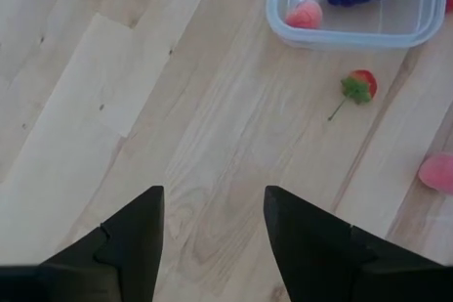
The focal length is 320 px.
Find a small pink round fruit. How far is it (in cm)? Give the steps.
Pixel: (444, 174)
Opposite edges: (439, 189), (452, 155)
Size in pixels = √((452 − 439)² + (189 − 155)²) = 36 px
True size ≈ 2.8 cm
Distance from the camera = focal length × true size ÷ size in pixels = 320 × 2.8 ÷ 36 = 24.9 cm
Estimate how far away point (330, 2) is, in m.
0.268
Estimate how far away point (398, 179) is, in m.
0.257
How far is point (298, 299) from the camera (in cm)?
8.2
